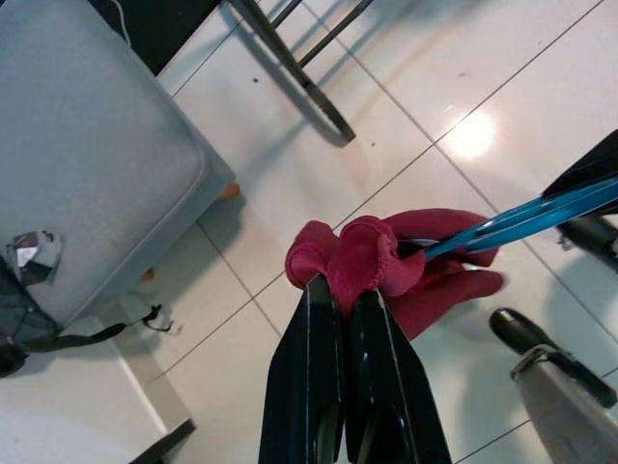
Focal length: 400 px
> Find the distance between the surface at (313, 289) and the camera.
8.7 cm.
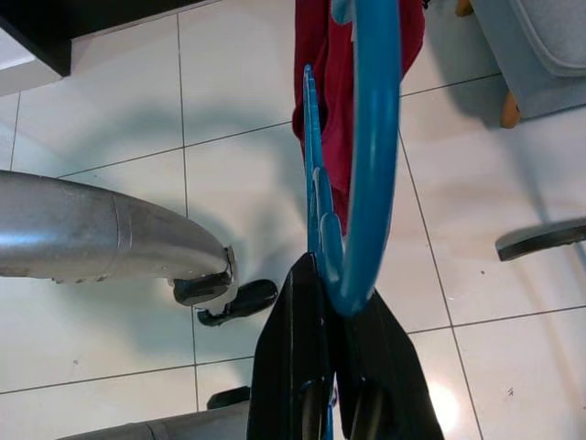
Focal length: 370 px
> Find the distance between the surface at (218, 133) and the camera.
103.9 cm.
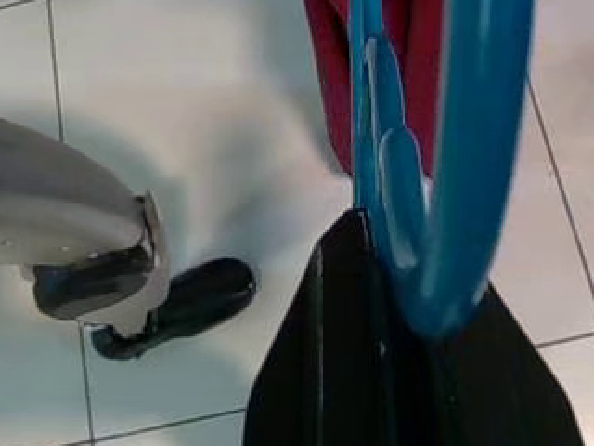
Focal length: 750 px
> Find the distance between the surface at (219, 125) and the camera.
92.7 cm.
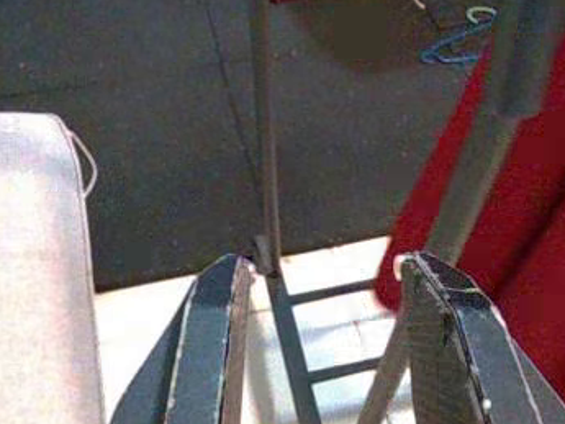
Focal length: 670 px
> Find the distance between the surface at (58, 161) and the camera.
77.1 cm.
